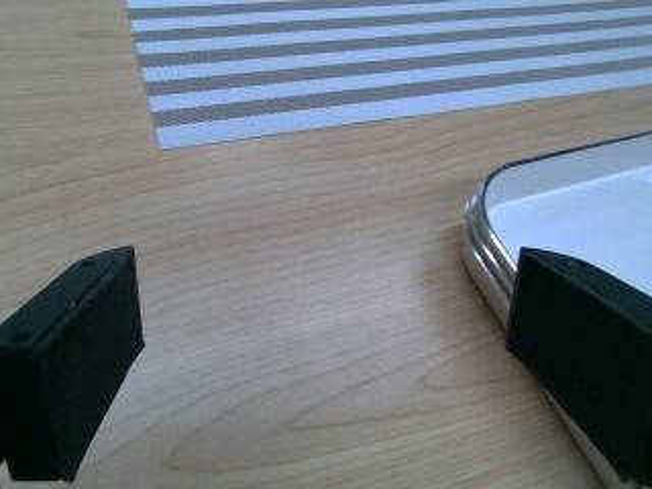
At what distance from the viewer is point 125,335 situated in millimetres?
83

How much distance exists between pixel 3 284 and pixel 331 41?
0.217 metres

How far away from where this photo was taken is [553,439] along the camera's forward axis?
0.532 ft

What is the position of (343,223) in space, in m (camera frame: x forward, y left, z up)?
(0.195, -0.007, 0.009)

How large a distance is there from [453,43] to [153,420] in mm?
277

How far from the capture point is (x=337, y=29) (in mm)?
276

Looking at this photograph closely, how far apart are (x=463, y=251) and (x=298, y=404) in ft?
0.303

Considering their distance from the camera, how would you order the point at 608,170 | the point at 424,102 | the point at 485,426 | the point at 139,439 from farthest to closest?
the point at 424,102
the point at 608,170
the point at 485,426
the point at 139,439

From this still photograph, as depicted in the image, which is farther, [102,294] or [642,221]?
[642,221]

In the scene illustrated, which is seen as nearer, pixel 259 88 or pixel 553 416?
pixel 553 416

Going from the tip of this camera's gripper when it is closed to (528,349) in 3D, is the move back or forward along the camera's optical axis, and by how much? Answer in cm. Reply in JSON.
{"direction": "back", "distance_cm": 2.4}

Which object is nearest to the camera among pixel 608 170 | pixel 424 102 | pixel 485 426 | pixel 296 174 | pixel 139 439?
pixel 139 439

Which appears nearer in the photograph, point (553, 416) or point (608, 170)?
point (553, 416)

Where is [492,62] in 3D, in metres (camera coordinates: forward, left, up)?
(0.287, -0.104, 0.115)

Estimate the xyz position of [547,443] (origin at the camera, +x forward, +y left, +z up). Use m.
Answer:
(0.161, -0.077, -0.069)

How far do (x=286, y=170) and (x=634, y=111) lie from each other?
0.228 m

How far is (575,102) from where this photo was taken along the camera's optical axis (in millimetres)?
280

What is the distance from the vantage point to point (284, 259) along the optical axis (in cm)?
17.8

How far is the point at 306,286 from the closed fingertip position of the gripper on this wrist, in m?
0.061

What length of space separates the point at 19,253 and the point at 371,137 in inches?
6.54

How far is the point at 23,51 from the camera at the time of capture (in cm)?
21.3

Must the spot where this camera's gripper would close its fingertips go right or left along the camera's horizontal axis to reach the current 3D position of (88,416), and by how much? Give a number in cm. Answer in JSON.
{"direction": "left", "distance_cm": 3.8}

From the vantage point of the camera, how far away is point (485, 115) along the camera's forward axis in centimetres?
25.7

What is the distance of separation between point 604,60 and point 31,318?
36.8 cm

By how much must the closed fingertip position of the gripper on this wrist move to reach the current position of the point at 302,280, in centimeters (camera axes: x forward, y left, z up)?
(6.1, 0.9, -0.7)

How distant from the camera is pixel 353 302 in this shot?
0.174 meters

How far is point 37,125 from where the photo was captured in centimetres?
18.9
